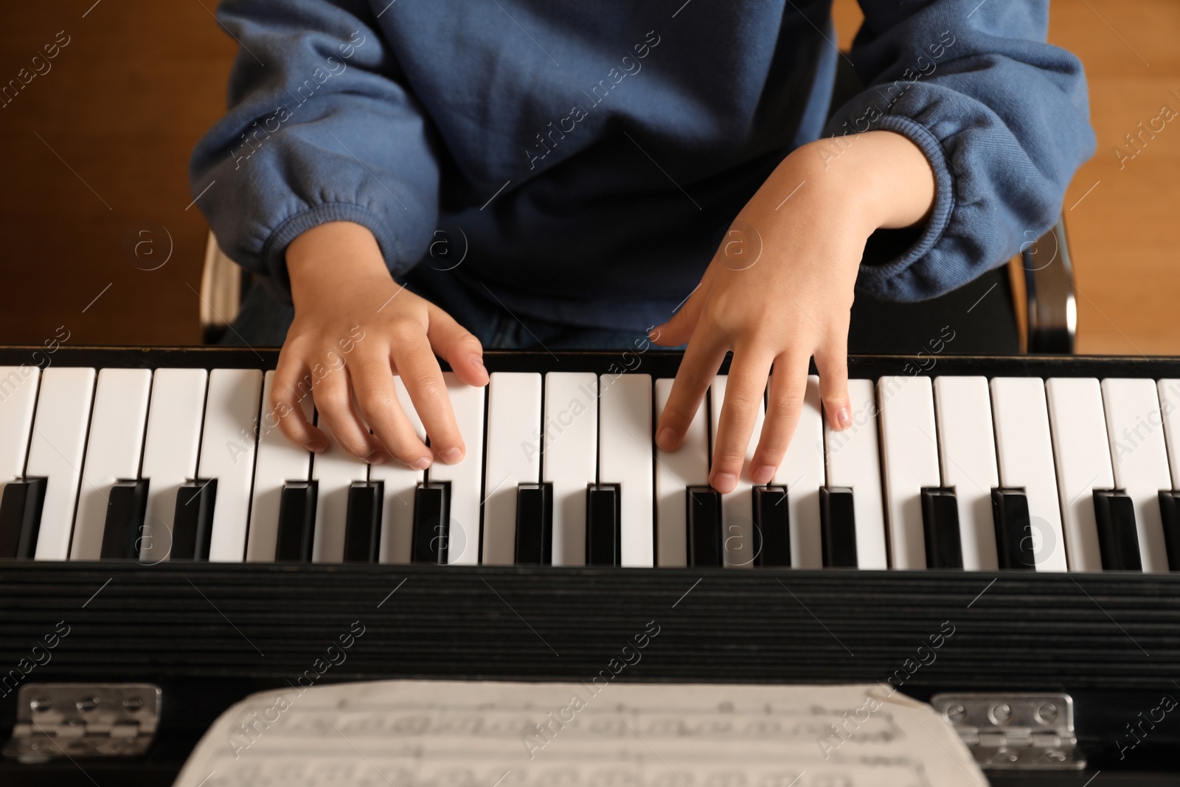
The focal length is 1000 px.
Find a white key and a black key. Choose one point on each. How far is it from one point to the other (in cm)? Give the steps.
White key: at (1080, 462), depth ≈ 41.4 cm
Black key: at (363, 521), depth ≈ 40.6 cm
Gap in the image plane ≈ 29.6 cm
Depth gap = 41.4 - 40.6 = 0.8 cm
Total distance = sqrt(gap in the image plane^2 + depth gap^2) = sqrt(29.6^2 + 0.8^2) = 29.6 cm
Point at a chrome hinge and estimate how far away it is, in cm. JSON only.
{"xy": [1015, 729], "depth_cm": 41.5}
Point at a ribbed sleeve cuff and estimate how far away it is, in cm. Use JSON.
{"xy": [938, 212], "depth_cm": 44.9}
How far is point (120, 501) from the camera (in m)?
0.411
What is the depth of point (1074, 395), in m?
0.424
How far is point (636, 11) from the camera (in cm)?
51.7
